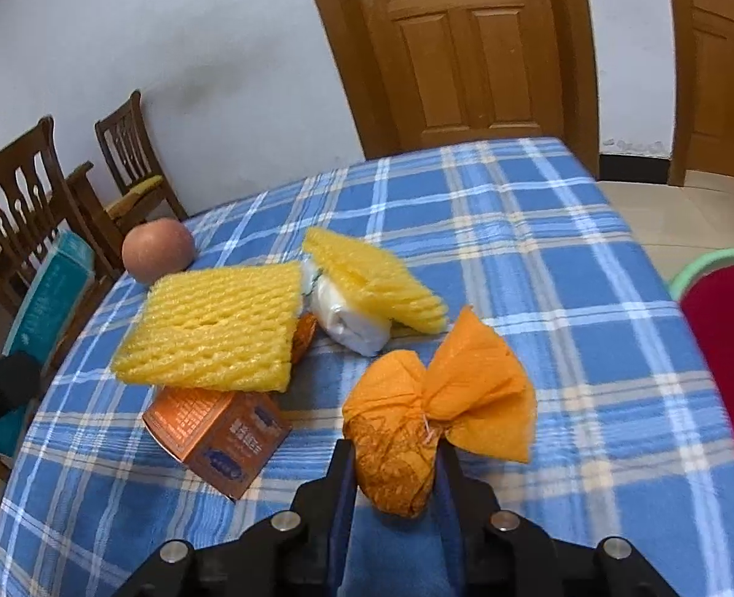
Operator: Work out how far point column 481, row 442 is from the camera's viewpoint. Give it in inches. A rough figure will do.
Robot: about 4 in
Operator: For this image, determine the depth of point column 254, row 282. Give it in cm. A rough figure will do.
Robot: about 18 cm
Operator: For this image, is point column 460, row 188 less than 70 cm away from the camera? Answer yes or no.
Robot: yes
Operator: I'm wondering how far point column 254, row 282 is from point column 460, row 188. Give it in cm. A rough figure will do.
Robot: about 20 cm
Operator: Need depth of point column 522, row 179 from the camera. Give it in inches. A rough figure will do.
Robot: about 11 in
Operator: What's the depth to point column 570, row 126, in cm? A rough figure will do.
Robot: about 132 cm
